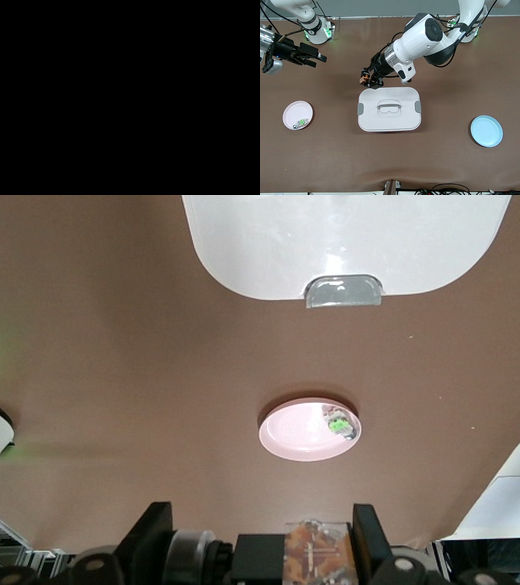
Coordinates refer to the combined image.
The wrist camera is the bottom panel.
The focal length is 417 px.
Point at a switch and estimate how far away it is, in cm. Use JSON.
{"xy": [315, 558], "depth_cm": 12.9}
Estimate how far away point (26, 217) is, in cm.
45.0
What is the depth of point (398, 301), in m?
0.553
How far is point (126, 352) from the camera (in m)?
0.609
